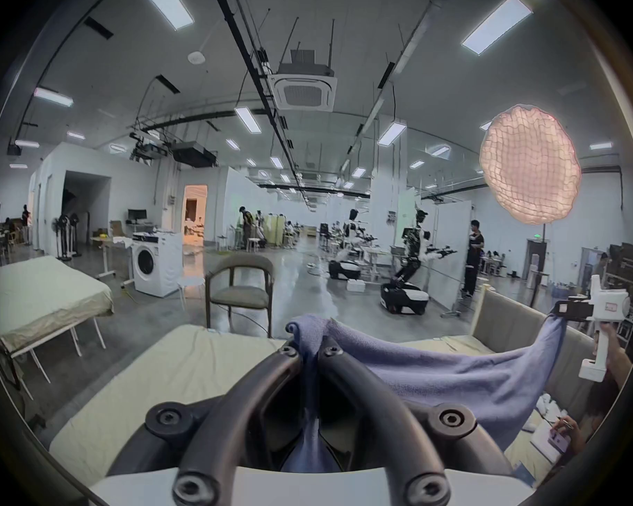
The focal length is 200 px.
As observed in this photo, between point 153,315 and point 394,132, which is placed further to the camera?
point 394,132

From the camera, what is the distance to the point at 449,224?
2855 mm

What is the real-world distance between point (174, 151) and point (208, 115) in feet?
7.94

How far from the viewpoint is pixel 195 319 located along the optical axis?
5.995ft

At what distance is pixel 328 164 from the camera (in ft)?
28.14

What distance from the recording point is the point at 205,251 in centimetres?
584.8

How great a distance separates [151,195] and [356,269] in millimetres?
7798

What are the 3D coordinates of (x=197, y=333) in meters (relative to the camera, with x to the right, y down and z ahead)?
(-0.682, 0.467, 0.942)

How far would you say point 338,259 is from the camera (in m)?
4.38

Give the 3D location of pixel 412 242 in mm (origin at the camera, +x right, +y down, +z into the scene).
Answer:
(1404, -159, 2666)

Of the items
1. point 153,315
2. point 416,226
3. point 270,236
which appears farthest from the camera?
point 270,236

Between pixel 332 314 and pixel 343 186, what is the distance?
259.36 inches

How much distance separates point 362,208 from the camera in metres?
7.87

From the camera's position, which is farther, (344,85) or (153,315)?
(344,85)

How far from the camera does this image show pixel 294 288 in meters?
3.52

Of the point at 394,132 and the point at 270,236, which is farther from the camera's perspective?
the point at 270,236

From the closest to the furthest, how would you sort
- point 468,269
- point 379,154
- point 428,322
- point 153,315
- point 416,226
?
1. point 153,315
2. point 428,322
3. point 416,226
4. point 468,269
5. point 379,154

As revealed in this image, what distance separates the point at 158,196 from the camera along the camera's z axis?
18.873 ft

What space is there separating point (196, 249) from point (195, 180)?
2.91 meters

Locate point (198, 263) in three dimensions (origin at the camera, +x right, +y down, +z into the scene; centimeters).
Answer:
(-291.5, 25.6, 431.2)

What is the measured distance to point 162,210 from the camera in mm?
5852

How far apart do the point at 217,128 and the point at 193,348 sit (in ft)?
29.48

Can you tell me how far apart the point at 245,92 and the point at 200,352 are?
6.38m
